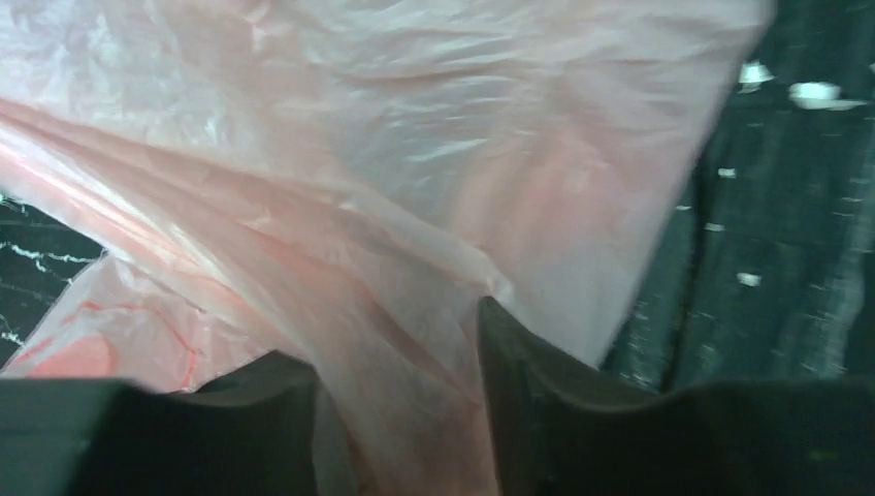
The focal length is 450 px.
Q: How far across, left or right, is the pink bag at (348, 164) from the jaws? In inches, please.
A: 1.3 in left
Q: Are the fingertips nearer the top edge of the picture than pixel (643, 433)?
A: yes
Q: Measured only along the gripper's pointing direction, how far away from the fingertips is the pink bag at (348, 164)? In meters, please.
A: 0.074 m
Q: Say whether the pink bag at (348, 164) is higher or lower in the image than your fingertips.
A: higher
